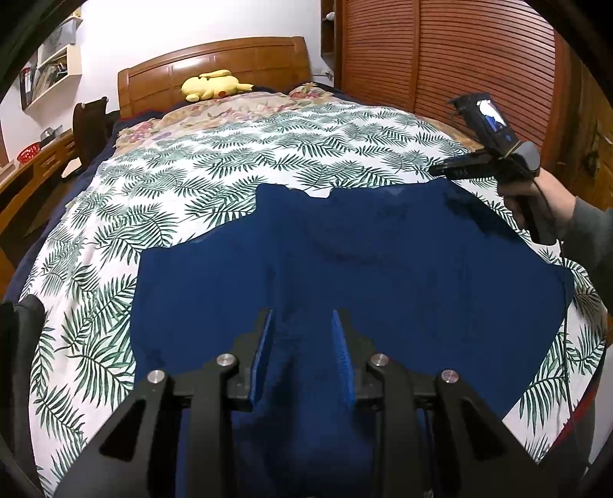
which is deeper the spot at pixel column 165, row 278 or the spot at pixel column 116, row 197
the spot at pixel column 116, row 197
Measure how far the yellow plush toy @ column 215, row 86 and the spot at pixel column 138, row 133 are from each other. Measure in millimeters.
558 mm
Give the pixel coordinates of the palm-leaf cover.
column 230, row 161
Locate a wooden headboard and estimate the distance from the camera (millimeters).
column 215, row 65, 1170 mm
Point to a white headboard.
This photo doesn't show any white headboard.
